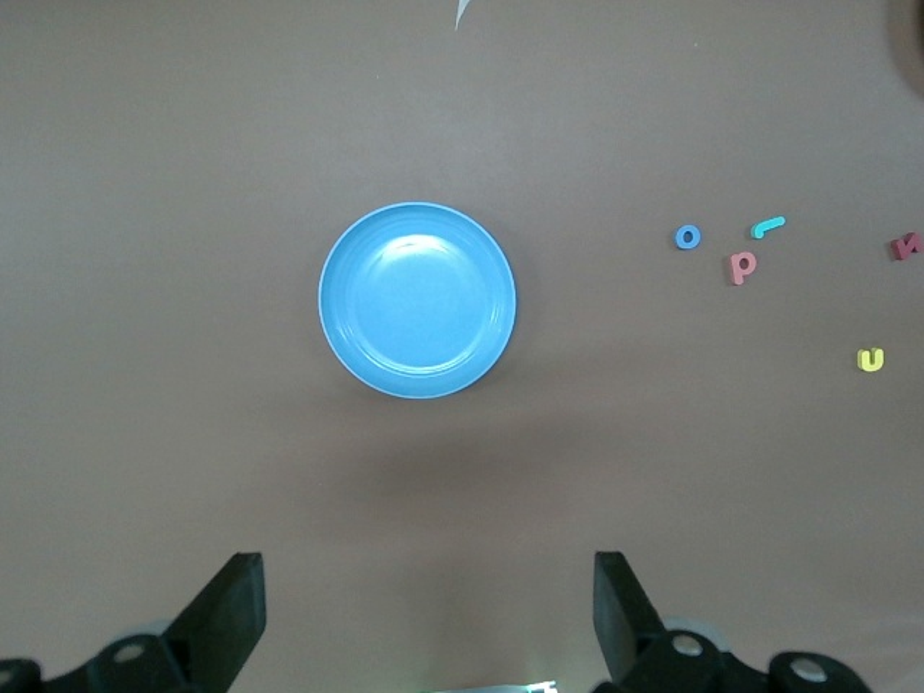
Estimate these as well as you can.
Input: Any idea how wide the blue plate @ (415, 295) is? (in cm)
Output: about 20 cm
